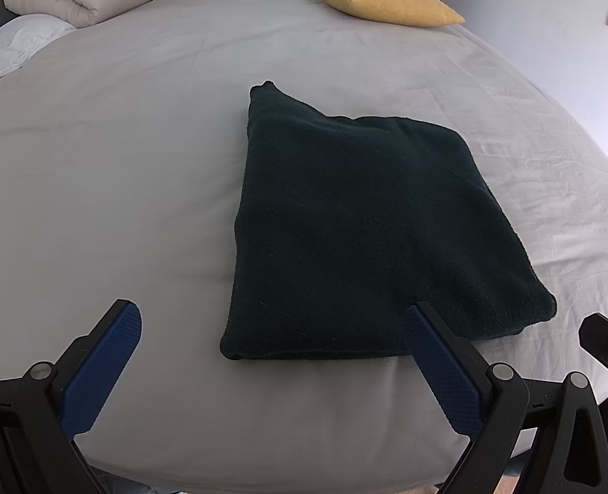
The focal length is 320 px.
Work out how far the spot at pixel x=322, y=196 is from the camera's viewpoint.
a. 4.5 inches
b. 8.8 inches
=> b
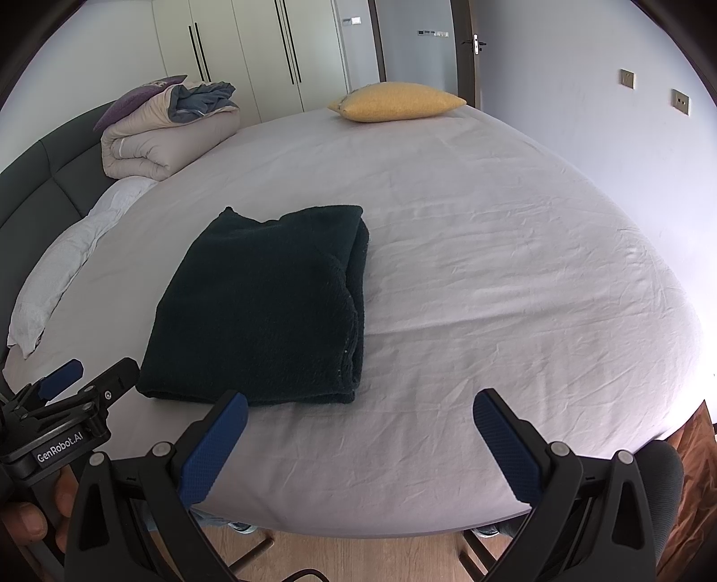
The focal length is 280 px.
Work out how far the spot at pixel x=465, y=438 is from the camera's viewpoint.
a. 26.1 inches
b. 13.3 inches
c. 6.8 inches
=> c
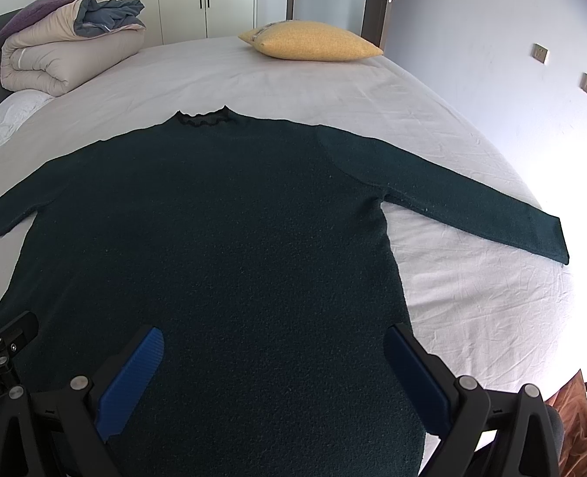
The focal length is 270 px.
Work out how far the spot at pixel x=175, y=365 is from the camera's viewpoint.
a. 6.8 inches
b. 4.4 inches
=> a
